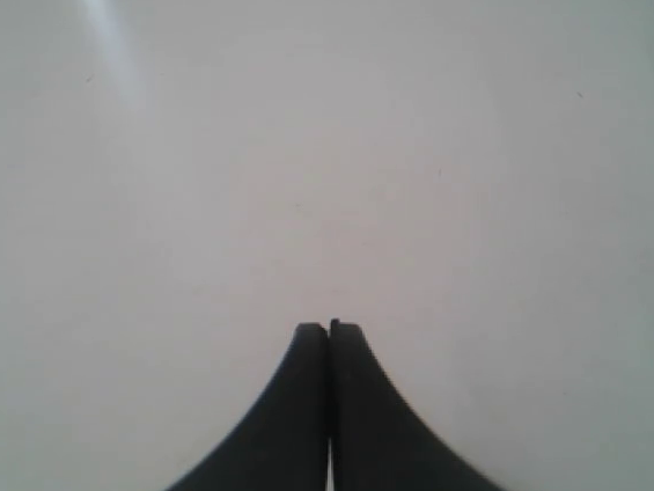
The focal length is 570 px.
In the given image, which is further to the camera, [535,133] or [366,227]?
[535,133]

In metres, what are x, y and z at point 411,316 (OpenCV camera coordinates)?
(0.038, 0.032, 0.261)

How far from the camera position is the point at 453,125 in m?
0.358

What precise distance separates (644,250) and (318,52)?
26.9 cm

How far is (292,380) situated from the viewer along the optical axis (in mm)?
92

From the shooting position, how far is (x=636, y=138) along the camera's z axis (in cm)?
33.6

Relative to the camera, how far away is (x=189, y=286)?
0.283 meters

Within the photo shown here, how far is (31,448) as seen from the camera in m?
0.232

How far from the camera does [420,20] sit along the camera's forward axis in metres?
0.457

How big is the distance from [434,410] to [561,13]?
14.08 inches

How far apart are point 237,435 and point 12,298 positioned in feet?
0.827

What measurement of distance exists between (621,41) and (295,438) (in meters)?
0.434

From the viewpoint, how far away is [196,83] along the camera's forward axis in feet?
1.363

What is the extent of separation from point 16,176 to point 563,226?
0.320m

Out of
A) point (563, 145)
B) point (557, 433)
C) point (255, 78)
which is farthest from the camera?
point (255, 78)

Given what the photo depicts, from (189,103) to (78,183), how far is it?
99 millimetres

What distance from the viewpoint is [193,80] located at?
0.420 meters

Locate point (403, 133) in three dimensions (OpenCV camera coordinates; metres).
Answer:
(0.048, -0.070, 0.356)

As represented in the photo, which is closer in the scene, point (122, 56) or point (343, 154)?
point (343, 154)

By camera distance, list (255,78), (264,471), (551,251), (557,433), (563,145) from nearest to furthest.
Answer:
(264,471) < (557,433) < (551,251) < (563,145) < (255,78)

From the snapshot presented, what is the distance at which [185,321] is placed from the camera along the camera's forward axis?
268 millimetres

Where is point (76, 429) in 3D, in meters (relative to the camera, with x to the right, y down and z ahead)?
(-0.101, 0.074, 0.236)
